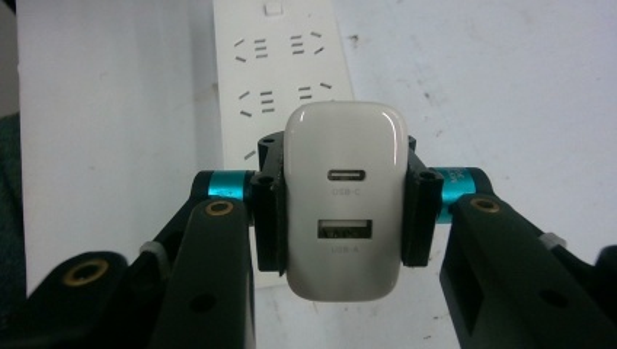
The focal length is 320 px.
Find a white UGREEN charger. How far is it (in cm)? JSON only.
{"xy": [345, 135], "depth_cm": 6.6}
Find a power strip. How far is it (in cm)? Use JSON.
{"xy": [281, 66], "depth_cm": 21.3}
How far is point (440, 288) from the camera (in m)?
0.197
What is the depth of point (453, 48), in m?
0.257
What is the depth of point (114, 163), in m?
0.220
